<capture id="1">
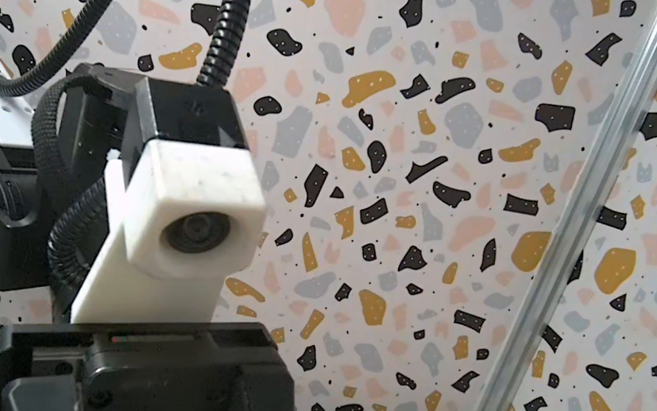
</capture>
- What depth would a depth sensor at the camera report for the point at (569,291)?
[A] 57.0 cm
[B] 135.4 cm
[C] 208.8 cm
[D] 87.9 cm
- D
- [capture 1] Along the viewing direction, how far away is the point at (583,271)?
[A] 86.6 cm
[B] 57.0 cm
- A
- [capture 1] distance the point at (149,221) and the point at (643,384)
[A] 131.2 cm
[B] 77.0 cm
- B
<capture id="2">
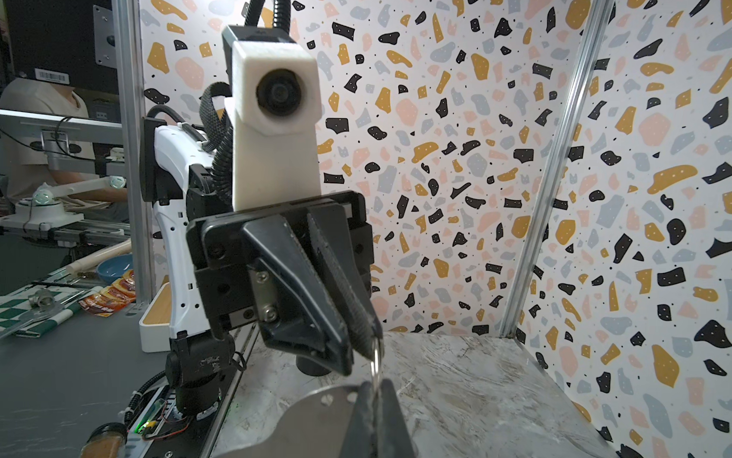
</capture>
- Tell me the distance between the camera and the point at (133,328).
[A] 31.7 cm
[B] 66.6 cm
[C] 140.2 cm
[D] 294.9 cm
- B
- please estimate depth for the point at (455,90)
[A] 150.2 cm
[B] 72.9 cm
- B
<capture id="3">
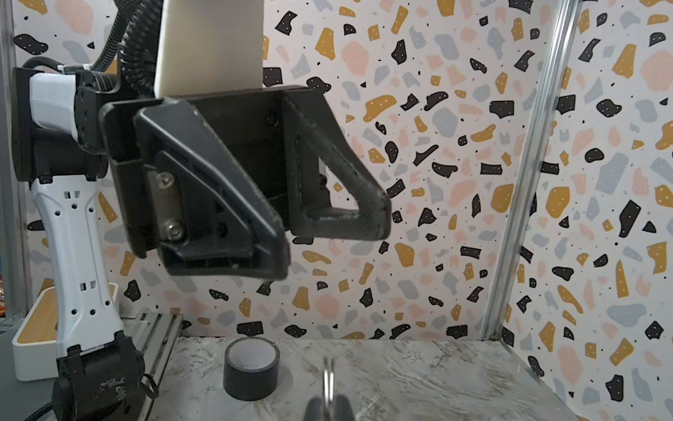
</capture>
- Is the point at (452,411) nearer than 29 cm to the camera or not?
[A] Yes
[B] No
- B
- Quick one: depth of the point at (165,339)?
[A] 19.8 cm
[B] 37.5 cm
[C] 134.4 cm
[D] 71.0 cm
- D
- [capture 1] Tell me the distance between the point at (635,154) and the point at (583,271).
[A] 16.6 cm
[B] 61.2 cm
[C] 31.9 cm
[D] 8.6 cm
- A
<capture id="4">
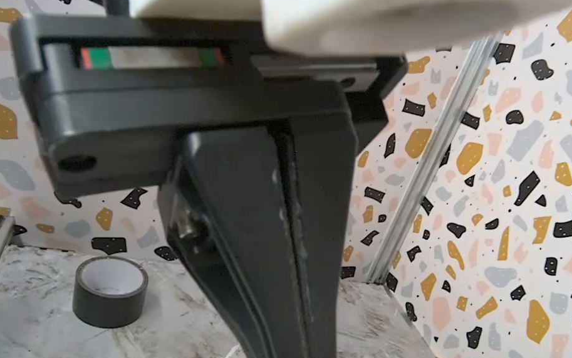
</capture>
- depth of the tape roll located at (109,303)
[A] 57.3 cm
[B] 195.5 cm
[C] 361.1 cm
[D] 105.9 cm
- A
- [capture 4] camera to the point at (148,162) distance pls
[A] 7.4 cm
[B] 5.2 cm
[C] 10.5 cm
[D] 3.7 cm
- C
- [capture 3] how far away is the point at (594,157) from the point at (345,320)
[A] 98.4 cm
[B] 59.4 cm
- B
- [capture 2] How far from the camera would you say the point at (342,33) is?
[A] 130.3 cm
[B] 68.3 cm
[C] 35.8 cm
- B
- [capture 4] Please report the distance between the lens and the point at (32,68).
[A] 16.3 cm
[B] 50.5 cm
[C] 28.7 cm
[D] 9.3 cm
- D
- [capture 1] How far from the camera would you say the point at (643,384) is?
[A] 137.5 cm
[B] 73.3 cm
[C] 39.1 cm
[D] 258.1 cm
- B
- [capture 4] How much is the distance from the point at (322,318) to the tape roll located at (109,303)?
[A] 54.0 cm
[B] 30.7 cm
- A
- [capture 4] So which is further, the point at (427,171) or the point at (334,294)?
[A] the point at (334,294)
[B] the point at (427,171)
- B
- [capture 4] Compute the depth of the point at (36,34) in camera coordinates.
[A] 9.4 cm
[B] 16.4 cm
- A
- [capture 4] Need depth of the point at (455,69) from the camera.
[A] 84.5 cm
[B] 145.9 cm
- A
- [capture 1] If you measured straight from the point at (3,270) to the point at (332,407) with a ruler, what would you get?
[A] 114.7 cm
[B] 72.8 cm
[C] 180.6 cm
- B
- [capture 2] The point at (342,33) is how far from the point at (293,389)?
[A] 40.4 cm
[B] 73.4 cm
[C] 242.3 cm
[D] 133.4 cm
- B
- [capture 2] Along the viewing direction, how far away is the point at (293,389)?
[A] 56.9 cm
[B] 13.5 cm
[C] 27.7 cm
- A
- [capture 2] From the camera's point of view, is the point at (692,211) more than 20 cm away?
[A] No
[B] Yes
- B
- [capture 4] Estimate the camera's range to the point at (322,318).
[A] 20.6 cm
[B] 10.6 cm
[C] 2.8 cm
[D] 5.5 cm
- B
